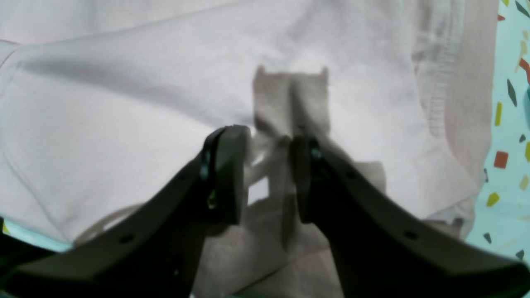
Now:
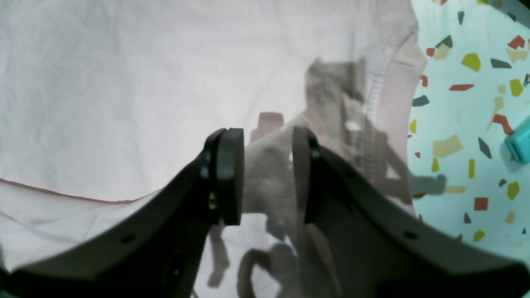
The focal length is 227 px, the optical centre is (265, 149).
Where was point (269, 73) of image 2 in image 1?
out of view
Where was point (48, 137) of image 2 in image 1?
out of view
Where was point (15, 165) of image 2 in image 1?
out of view
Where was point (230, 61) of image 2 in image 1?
out of view
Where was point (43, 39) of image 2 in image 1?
out of view
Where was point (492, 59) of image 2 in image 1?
out of view
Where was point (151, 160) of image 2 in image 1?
out of view
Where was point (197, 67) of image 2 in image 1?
out of view
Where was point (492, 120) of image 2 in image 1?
out of view
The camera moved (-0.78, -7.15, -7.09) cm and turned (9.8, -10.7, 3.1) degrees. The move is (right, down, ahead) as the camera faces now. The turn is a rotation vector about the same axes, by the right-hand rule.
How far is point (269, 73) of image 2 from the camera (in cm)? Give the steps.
Same point in image 1: out of view, so can't triangulate
Depth by eye: about 19.0 cm
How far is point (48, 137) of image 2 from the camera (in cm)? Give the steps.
Same point in image 1: out of view, so can't triangulate
Depth by eye: about 20.7 cm
